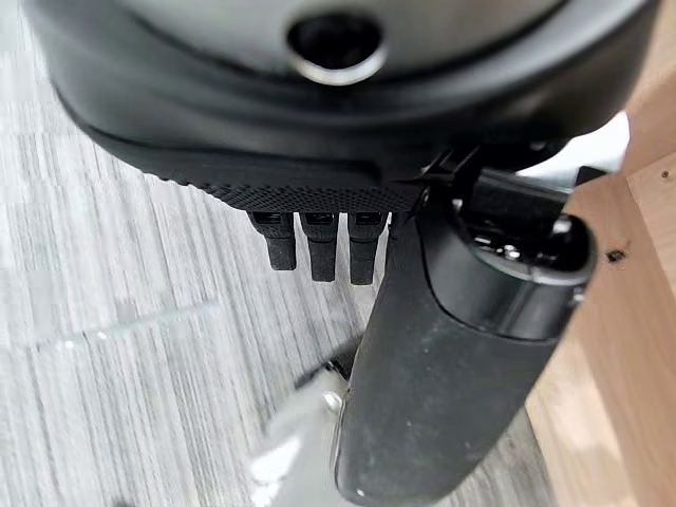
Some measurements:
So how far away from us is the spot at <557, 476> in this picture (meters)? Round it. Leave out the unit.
0.59

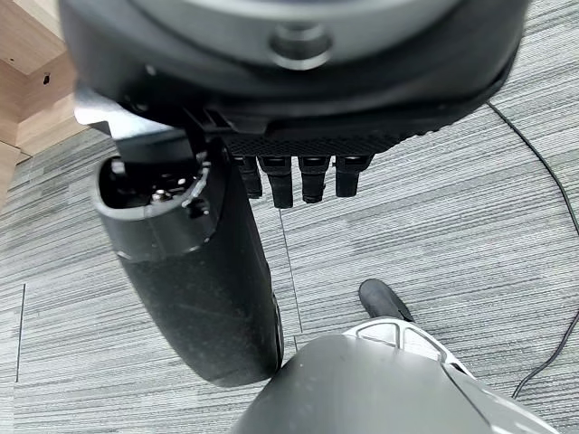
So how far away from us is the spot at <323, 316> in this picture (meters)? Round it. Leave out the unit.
0.62

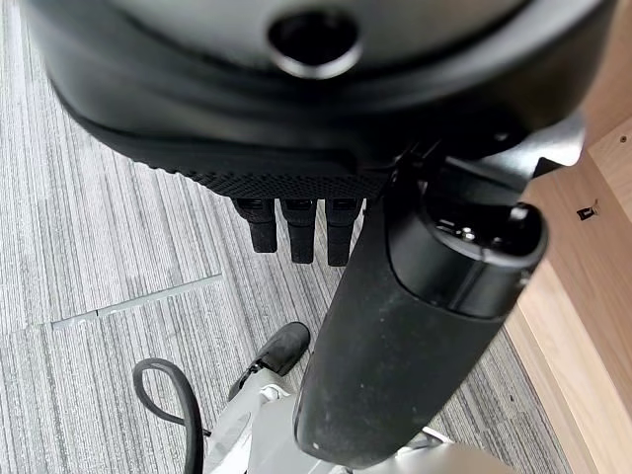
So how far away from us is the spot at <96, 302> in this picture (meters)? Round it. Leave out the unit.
0.57

